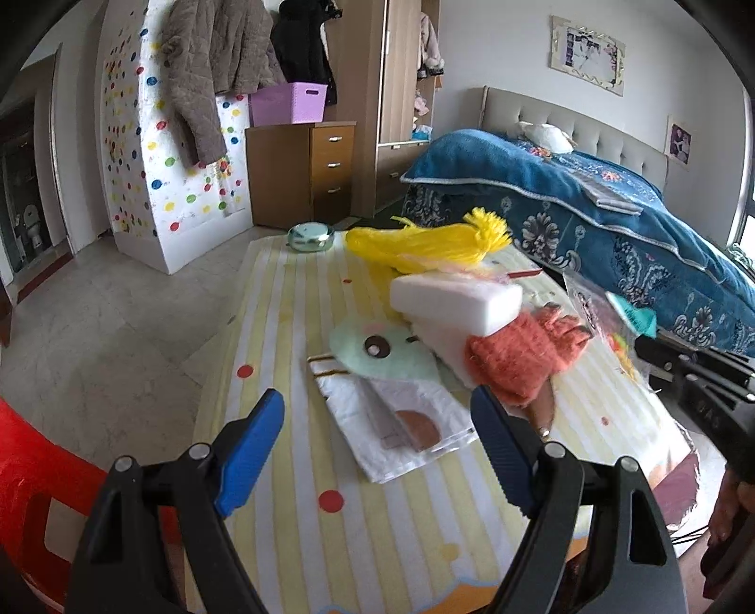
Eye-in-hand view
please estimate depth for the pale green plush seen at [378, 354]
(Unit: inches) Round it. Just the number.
8

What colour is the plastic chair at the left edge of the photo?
Red

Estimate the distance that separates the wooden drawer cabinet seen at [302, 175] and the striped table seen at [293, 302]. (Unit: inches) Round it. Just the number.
44

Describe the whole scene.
A table with a striped cover stands in a bedroom, with a pile of mixed items on it, including something bright yellow, a white block-like object and an orange-red cloth. Behind it are a bed with blue covers, a wooden cabinet and some hanging coats. Black gripper jaws show at the bottom of the view, and another gripper-like device is held by a hand on the right.

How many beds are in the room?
There is one bed.

